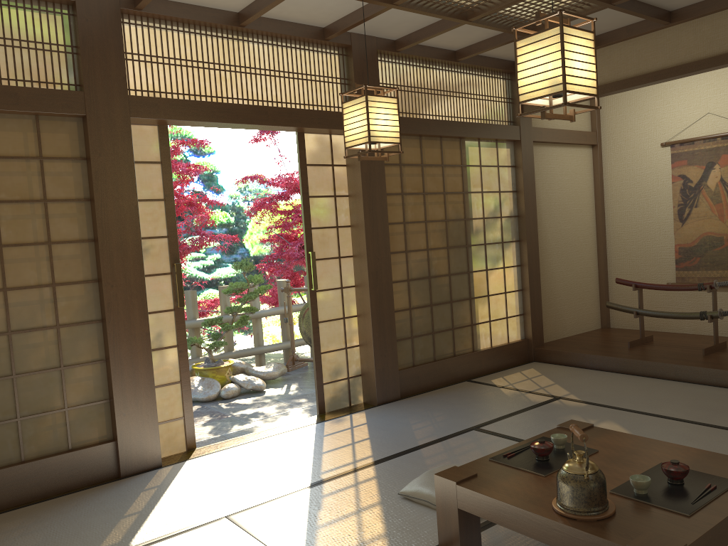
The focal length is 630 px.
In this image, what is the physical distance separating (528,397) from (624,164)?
3.28 metres

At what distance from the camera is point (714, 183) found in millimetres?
6208

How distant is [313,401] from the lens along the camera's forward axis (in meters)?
5.84

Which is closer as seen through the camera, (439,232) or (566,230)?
(439,232)

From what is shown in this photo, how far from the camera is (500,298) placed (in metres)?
6.21

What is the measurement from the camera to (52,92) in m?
3.66

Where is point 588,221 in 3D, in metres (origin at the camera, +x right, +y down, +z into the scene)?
(2.53, -0.58, 7.11)

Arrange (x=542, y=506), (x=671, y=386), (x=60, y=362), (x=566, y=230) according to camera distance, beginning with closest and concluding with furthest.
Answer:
(x=542, y=506)
(x=60, y=362)
(x=671, y=386)
(x=566, y=230)

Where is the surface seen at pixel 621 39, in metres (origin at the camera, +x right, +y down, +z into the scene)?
(2.19, -1.99, 5.36)

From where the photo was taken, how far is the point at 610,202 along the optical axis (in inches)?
280

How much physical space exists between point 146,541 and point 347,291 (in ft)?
8.62

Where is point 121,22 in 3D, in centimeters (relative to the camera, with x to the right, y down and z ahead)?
(-150, -155, 389)

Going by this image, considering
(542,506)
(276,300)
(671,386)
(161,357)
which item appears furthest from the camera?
(276,300)

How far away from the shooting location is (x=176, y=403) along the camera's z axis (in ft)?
14.2

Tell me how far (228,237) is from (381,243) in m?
3.12

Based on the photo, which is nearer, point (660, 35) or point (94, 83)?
point (94, 83)

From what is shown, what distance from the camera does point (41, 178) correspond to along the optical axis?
3.71m

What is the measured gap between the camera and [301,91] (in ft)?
15.8

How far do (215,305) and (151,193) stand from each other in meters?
4.03

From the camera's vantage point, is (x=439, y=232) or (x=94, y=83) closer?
(x=94, y=83)

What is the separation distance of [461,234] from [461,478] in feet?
11.5

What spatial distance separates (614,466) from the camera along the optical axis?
2.65 metres

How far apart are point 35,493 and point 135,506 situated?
2.24ft
